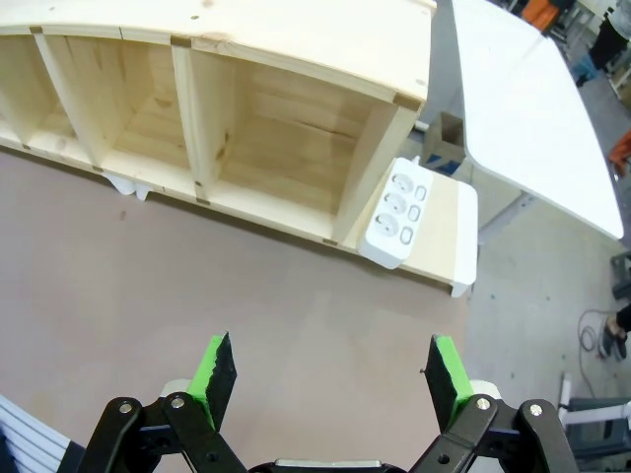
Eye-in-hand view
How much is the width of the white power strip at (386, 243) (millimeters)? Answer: around 69 millimeters
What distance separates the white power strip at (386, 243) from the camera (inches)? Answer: around 19.0 inches
